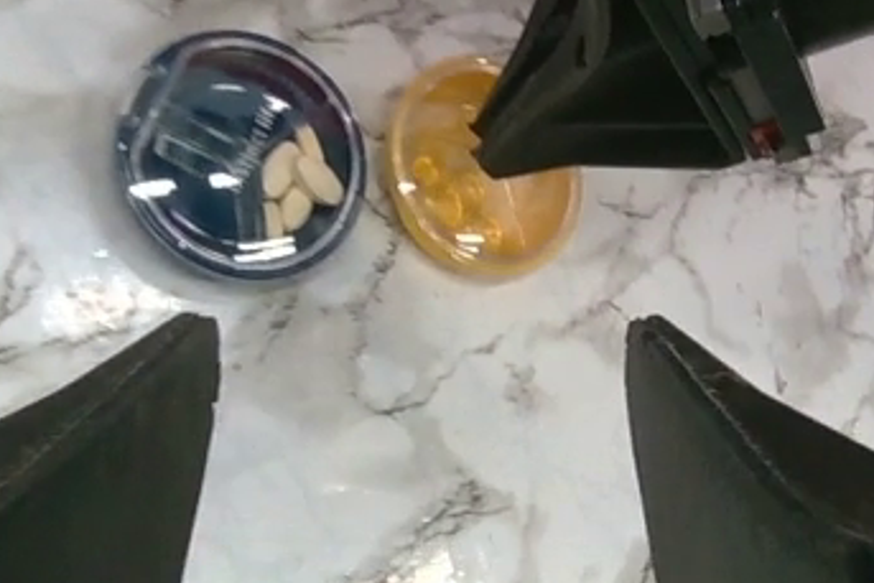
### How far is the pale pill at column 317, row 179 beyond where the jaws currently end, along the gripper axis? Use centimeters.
12 cm

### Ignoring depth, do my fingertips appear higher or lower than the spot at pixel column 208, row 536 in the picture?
Higher

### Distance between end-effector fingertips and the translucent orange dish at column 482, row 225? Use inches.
7 in

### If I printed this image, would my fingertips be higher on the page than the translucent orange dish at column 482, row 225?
No

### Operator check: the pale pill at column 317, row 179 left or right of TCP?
Left

